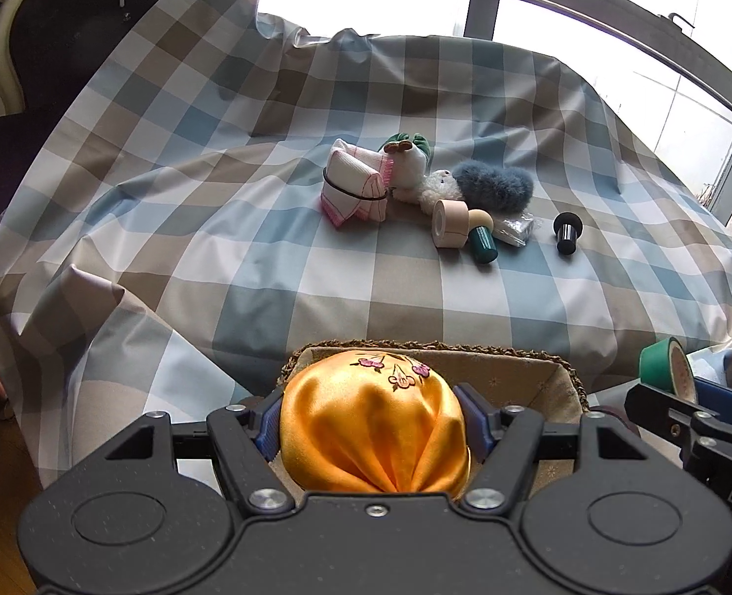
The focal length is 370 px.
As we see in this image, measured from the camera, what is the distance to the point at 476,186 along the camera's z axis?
0.371 metres

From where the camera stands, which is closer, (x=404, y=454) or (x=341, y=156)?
(x=404, y=454)

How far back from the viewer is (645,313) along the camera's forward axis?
1.059ft

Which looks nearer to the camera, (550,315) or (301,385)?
(301,385)

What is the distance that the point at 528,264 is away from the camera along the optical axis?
358 millimetres

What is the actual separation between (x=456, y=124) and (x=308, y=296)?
0.441 metres

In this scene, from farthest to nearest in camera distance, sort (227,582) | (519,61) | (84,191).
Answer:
(519,61) > (84,191) > (227,582)

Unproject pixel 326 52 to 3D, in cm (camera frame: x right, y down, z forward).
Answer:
(-7.3, -43.5, 54.6)

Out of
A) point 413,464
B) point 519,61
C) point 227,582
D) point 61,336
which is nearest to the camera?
point 227,582

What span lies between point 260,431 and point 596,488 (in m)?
0.086

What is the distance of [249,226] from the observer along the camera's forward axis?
14.33 inches

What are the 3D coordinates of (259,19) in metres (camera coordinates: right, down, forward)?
(-0.207, -0.526, 0.528)

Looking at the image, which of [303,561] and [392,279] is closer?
[303,561]

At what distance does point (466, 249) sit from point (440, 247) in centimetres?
2.8

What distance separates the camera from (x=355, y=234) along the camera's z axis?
1.205 ft

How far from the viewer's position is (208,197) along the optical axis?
0.409 meters

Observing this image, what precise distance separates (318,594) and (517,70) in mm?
748

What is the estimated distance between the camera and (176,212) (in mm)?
382

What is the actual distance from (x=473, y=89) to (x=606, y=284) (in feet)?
1.397

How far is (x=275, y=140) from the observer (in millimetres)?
559

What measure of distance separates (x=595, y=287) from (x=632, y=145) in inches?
21.31

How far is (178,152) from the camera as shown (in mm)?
492

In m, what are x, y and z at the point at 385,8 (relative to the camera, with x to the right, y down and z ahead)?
(0.042, -0.710, 0.697)
